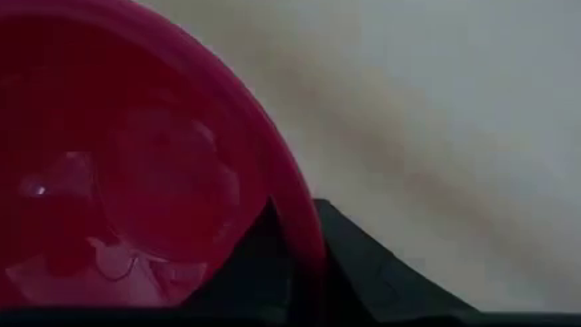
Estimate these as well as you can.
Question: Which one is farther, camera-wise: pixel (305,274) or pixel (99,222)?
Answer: pixel (99,222)

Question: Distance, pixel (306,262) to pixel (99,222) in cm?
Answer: 7.7

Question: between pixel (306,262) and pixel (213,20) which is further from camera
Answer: pixel (213,20)

